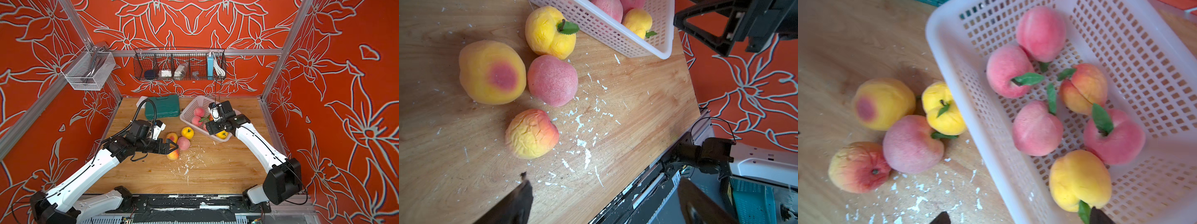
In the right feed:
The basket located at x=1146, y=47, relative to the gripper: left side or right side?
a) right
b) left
a) right
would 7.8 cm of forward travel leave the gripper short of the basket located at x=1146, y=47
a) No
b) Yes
b) Yes
